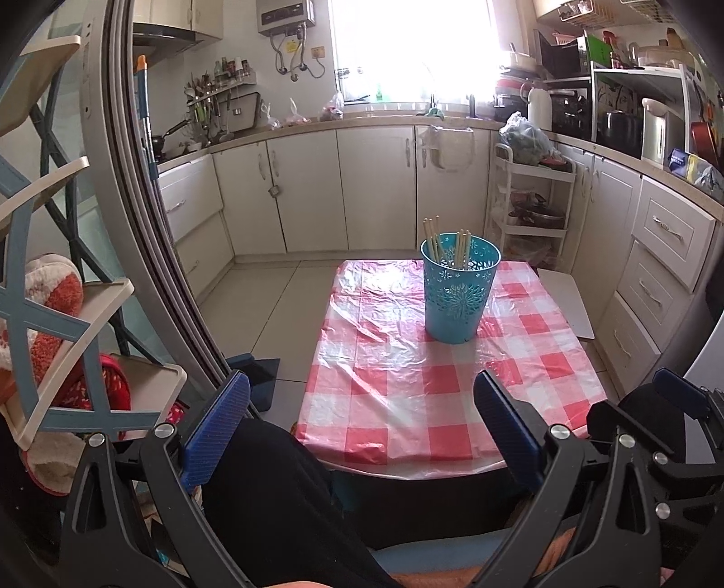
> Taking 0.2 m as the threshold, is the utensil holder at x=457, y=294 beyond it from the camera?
yep
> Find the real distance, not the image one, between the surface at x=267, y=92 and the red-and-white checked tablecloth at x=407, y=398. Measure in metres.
around 1.99 m
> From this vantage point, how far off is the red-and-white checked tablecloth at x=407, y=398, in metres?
around 0.38 m
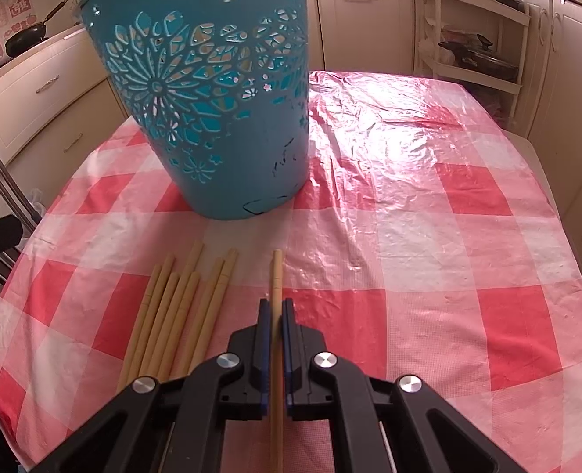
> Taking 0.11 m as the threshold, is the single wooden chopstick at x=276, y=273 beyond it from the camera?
yep
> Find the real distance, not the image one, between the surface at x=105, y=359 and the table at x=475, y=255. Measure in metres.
around 0.23 m
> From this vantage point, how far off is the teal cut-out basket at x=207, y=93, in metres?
around 0.10 m
